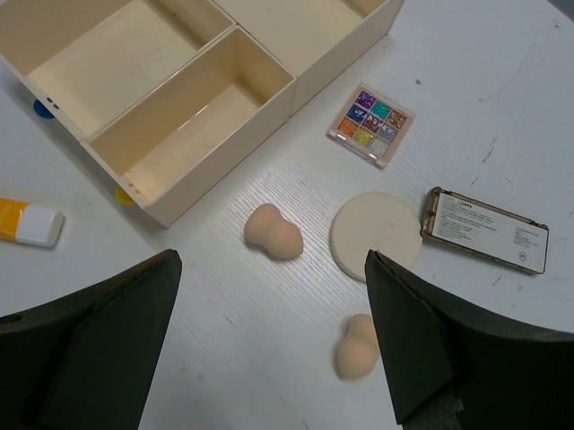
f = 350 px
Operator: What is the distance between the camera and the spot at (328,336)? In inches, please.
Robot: 13
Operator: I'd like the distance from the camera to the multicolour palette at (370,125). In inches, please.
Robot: 15
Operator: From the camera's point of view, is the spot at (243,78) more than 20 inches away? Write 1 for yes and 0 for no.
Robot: 0
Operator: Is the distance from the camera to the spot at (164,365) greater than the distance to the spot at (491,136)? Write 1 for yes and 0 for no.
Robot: 0
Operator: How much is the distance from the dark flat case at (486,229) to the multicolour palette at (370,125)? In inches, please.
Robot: 6
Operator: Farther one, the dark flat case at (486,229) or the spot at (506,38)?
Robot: spot at (506,38)
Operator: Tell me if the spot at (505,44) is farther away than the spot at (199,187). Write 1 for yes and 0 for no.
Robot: 1
